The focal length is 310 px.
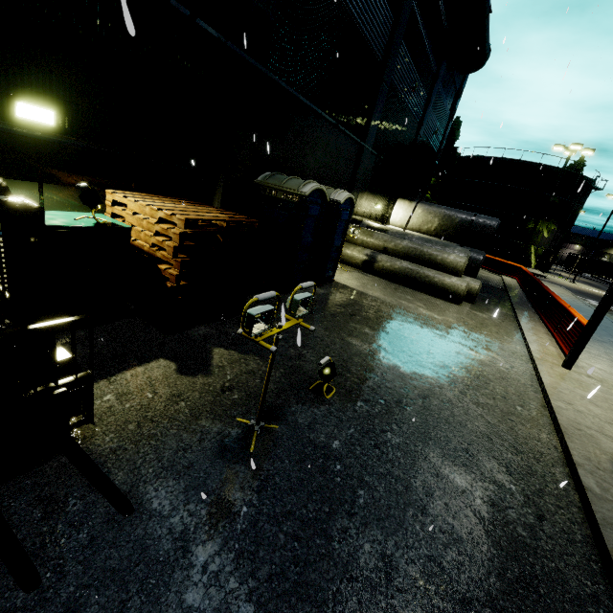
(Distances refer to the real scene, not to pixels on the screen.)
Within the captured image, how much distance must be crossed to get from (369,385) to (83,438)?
3.90m

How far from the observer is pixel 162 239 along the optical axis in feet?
15.7

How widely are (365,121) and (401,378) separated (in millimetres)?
11857

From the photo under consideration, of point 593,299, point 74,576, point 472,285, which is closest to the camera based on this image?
point 74,576

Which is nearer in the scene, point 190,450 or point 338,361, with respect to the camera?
point 190,450

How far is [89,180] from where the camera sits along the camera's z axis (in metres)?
5.44

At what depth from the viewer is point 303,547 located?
2.59m

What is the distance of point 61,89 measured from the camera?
4.59 metres

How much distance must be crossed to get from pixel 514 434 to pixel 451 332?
4195 mm

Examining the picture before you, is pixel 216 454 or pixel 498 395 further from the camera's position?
pixel 498 395

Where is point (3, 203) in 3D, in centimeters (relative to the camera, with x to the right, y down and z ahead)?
(-209, -71, 211)

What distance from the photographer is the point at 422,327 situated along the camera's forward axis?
863 centimetres

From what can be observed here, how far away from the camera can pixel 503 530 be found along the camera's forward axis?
3.21m

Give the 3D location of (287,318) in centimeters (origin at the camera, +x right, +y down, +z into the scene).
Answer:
(-22, 14, 354)

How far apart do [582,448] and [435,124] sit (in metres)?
24.1

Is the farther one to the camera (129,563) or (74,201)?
(74,201)

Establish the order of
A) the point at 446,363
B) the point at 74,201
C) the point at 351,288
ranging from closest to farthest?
the point at 74,201, the point at 446,363, the point at 351,288

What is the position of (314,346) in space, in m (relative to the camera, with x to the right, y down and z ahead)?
(0.16, 0.78, 6.02)

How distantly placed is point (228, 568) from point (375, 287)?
399 inches

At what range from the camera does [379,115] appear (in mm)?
13539

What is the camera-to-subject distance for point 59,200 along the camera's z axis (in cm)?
518

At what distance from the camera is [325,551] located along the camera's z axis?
8.55 ft

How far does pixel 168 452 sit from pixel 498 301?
631 inches
